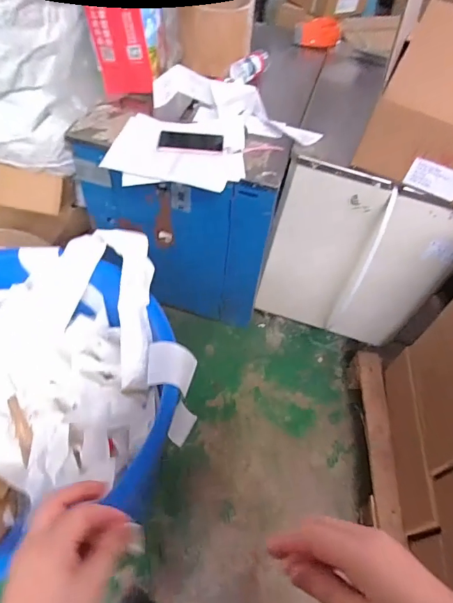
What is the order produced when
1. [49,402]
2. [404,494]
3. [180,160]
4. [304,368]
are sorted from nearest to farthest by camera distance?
[49,402] < [180,160] < [404,494] < [304,368]

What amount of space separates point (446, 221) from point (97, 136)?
88.9 centimetres

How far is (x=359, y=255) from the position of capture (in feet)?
3.908

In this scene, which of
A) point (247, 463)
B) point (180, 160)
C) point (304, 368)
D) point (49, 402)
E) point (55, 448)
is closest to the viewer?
point (55, 448)

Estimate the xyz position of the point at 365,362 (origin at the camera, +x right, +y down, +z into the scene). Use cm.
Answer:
(47.0, 20.6, 141.8)

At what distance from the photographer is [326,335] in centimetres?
160.4

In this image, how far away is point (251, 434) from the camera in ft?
4.597

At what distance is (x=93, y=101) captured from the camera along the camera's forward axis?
1.203m

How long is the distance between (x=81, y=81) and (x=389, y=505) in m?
1.456

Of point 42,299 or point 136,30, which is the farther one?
point 136,30

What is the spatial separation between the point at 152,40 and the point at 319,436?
1.262 metres

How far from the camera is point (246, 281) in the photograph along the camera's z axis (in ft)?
4.327

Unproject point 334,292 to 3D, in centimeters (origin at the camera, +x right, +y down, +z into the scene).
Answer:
(34.6, -2.8, 133.9)

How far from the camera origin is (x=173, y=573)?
3.665 ft

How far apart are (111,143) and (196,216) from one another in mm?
281

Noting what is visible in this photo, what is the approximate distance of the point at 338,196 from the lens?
1099 mm

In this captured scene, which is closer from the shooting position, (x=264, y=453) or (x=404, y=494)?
(x=404, y=494)

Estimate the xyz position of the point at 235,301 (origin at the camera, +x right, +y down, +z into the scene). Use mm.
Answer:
(29, 1, 1377)

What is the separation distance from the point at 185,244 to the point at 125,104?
407 millimetres

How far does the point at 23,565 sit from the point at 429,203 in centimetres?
104.8

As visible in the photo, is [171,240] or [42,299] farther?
[171,240]

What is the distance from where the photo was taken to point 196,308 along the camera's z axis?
1407 mm

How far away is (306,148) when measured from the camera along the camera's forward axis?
3.405 feet
